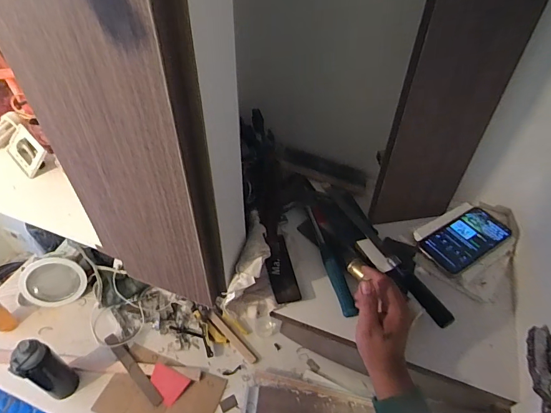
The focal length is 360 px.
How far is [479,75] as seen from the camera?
496mm

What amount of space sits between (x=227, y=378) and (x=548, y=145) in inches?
39.04

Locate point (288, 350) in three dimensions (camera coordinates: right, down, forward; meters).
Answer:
(0.041, 0.456, 1.150)

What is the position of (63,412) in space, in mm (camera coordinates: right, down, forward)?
(-595, 577, 1022)

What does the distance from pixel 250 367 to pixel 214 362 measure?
0.373 ft

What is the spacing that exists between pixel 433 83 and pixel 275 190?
12.44 inches

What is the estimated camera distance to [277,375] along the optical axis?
1073 mm

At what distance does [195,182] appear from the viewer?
1.336 ft

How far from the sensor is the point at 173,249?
50.4 centimetres

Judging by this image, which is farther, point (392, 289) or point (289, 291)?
point (289, 291)

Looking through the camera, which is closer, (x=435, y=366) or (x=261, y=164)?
(x=435, y=366)

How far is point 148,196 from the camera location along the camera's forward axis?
1.420ft

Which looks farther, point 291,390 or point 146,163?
point 291,390

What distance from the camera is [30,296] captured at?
118.8 cm

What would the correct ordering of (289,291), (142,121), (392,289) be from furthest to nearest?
(289,291)
(392,289)
(142,121)

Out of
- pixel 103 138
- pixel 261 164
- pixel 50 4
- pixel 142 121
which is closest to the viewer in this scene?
pixel 50 4

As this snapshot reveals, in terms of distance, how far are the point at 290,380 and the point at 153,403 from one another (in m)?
0.395

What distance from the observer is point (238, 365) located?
111.5 centimetres

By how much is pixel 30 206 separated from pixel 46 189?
0.045 meters

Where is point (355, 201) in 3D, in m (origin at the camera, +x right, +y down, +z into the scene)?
(0.155, -0.009, 0.704)

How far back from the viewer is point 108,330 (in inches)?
46.54

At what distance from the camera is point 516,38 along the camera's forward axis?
467mm

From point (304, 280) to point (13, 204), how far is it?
0.583 m
